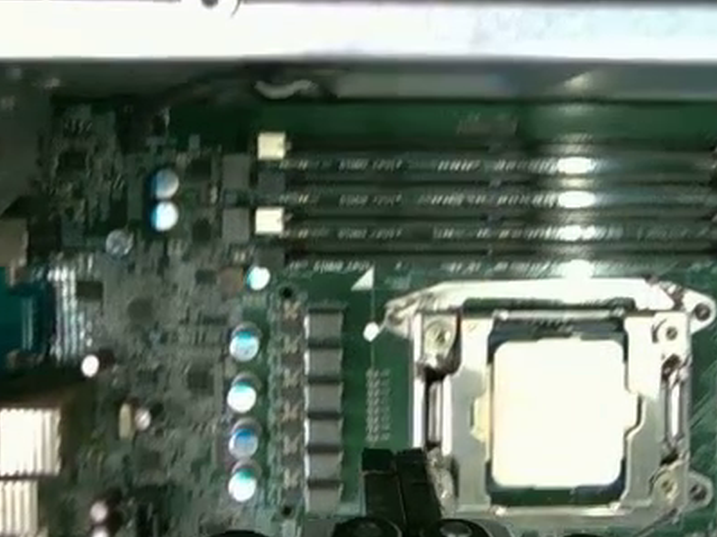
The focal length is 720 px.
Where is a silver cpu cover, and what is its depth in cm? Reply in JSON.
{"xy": [550, 390], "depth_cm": 20.7}
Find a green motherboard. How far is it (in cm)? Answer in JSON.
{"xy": [226, 249], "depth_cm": 21.1}
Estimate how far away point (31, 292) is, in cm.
20.6
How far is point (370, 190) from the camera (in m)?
0.211
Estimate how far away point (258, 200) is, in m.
0.199
